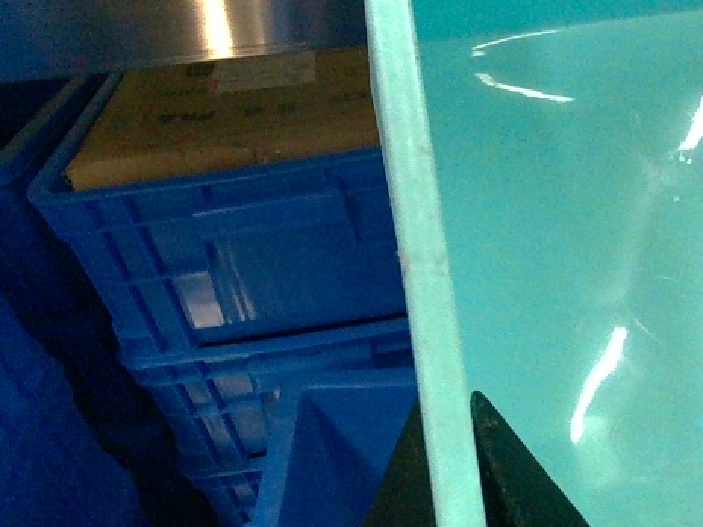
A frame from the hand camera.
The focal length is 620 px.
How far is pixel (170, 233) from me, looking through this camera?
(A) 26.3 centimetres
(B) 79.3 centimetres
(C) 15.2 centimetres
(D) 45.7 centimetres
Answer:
(D)
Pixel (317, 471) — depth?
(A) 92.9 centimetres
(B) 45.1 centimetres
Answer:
(B)
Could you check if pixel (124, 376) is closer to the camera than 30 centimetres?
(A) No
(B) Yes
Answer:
(A)
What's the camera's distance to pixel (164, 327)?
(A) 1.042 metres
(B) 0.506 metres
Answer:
(B)
